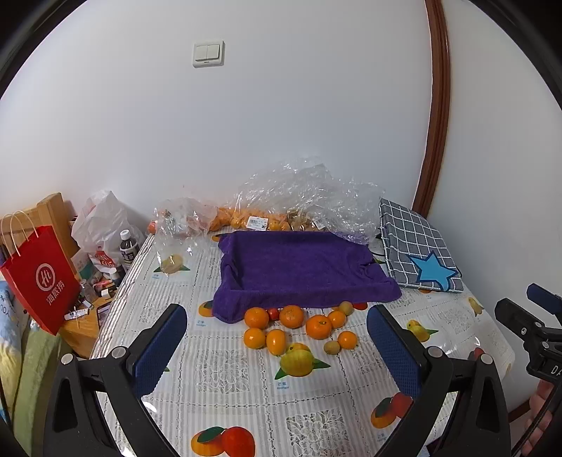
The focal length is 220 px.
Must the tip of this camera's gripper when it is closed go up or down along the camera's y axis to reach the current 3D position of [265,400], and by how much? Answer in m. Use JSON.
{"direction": "down", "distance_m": 0.181}

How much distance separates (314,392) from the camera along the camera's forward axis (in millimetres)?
253

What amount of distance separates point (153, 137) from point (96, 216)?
0.295 meters

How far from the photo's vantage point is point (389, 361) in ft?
0.258

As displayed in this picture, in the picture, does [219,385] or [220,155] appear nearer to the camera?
[219,385]

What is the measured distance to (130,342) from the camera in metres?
0.279

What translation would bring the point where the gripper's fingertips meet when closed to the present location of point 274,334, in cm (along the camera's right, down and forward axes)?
(-0.5, 10.3, 17.9)

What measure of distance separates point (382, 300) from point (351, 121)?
54.0cm

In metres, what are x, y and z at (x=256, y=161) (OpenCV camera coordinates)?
(-0.066, -0.253, 0.625)

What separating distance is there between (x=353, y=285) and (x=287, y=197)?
0.326 m

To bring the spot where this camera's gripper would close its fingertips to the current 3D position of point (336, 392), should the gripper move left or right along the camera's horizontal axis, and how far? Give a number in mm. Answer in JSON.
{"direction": "right", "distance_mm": 86}

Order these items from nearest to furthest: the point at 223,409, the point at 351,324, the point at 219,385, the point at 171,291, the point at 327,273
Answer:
1. the point at 223,409
2. the point at 219,385
3. the point at 351,324
4. the point at 171,291
5. the point at 327,273

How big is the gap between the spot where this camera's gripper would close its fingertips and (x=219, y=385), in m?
0.223

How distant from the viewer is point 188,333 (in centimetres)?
32.1

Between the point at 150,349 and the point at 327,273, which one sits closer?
the point at 150,349

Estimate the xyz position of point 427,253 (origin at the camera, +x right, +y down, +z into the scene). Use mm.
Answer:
(437, 29, 519)

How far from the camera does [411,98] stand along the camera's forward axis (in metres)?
0.534

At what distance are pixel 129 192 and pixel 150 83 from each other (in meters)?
0.376

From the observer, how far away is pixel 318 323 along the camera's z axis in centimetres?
32.5

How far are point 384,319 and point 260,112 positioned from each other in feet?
2.054

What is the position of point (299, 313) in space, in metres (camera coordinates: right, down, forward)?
(0.036, 0.116, 0.347)

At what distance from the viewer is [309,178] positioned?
0.628 meters

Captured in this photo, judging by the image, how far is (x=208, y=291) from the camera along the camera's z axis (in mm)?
408

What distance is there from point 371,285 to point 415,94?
71.2 centimetres

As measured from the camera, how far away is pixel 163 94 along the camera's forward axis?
46.2 centimetres

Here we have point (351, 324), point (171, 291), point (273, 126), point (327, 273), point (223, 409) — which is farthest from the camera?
point (273, 126)

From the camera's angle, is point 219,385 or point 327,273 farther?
point 327,273
